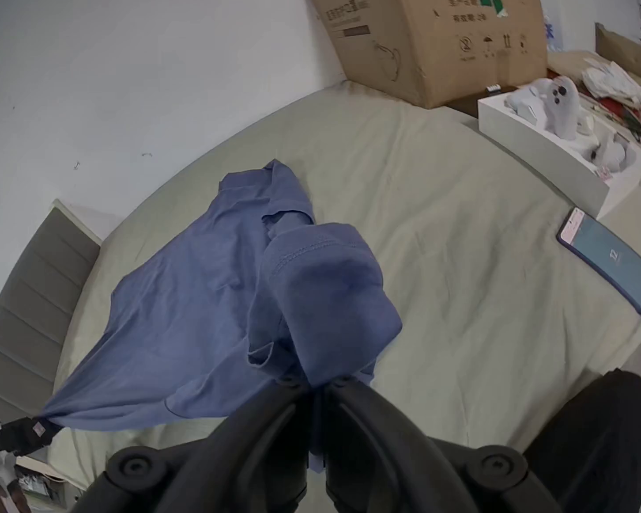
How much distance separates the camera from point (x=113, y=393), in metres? 0.300
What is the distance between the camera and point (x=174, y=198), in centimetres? 76.4
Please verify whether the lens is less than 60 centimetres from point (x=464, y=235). yes
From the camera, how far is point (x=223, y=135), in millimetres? 950
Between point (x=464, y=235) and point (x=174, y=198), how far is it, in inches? 34.0
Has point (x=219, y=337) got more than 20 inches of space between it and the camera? no
